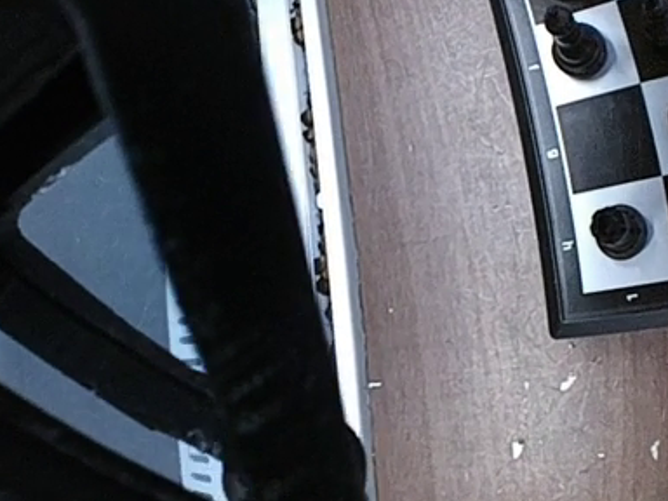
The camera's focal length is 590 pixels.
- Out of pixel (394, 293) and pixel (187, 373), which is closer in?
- Pixel (187, 373).
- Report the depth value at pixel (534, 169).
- Estimated at 19.6cm.
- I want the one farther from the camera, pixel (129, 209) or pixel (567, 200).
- Pixel (129, 209) is further.
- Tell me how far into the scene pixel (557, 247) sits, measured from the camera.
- 19.0cm.
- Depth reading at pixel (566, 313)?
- That's 18.6cm.
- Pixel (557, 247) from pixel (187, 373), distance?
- Best guess: 14.3cm.
